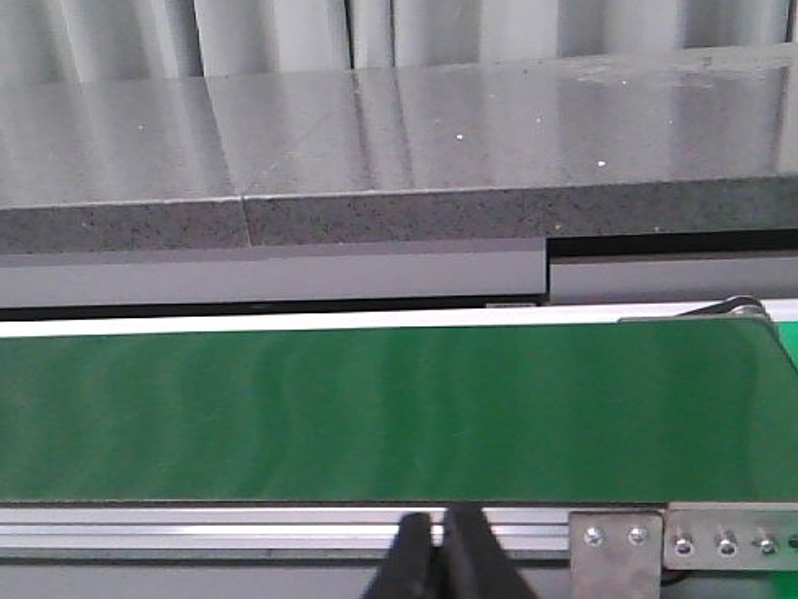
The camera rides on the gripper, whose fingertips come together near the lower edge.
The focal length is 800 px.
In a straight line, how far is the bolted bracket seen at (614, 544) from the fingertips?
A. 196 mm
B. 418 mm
A. 196 mm

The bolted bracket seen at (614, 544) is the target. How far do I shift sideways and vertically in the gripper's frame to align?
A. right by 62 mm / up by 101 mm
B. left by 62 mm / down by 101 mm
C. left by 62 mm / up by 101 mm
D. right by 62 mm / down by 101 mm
D. right by 62 mm / down by 101 mm

